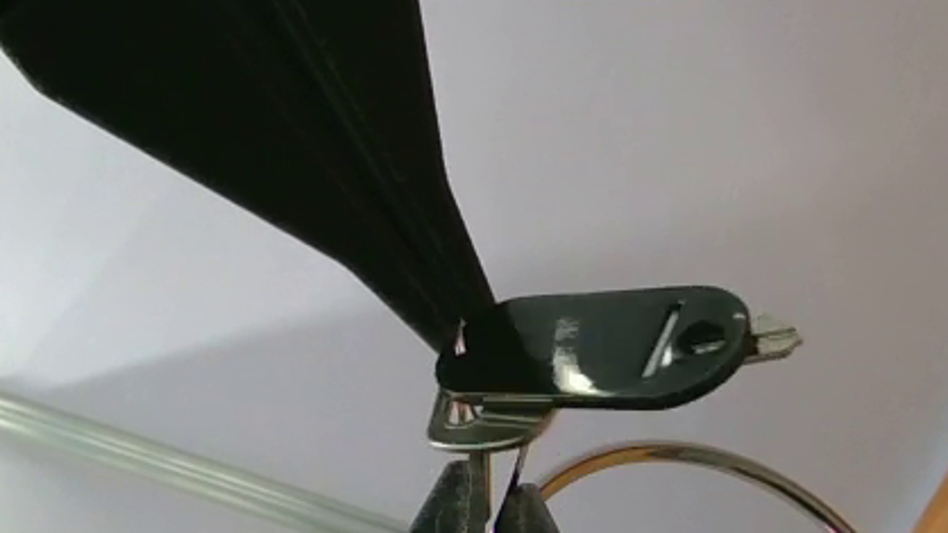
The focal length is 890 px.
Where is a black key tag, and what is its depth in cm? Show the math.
Location: (627, 348)
Edge pixels: (438, 363), (754, 342)
Apparent span = sqrt((754 - 438)**2 + (363 - 342)**2) = 317 px
Real span ~ 5.0 cm
Depth = focal length * real span / apparent span = 890 * 5.0 / 317 = 14.0 cm
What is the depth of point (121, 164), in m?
0.779
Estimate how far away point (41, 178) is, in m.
0.805
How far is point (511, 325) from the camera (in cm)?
14.6
